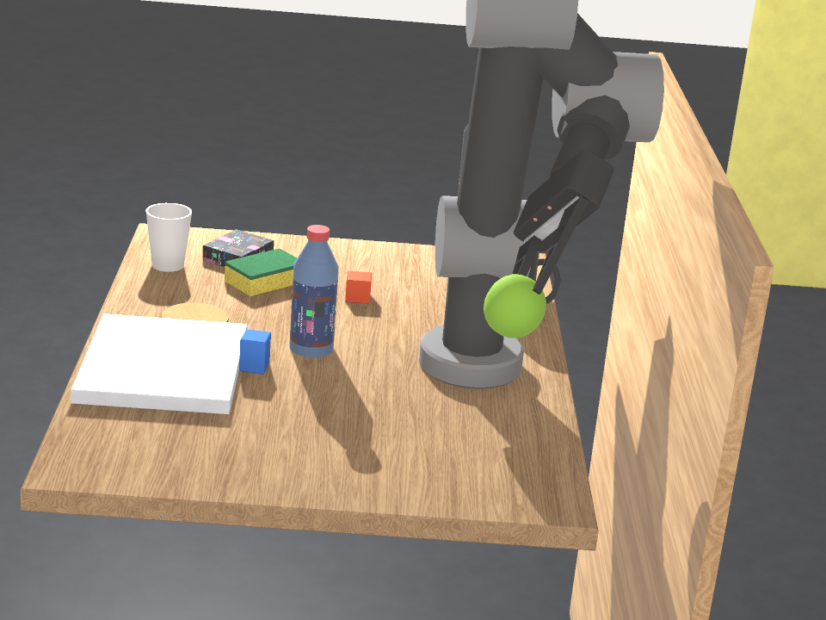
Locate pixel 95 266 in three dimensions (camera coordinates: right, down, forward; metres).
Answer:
(-0.830, -0.113, 4.168)

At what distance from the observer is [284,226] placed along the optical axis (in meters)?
4.53

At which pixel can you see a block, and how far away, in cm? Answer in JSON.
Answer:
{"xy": [255, 351], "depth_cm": 212.1}

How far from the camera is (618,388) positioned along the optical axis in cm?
254.3

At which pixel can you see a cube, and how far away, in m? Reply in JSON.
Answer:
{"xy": [358, 287], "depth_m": 2.358}

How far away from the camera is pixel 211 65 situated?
234.21 inches

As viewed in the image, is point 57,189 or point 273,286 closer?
point 273,286

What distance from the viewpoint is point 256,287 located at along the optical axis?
2.36 meters

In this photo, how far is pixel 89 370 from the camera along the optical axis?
6.755 feet

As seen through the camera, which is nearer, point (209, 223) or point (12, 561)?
point (12, 561)

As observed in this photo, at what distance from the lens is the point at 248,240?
98.06 inches

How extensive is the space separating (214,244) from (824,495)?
1566mm

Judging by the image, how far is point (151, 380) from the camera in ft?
6.72

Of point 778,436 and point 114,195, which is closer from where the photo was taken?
point 778,436

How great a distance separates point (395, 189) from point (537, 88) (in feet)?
9.68

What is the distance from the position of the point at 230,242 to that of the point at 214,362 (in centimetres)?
41.1

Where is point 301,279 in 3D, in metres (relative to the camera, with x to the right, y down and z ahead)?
(-0.150, -0.041, 2.150)

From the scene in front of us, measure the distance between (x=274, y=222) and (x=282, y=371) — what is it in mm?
2439

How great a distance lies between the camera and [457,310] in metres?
2.14
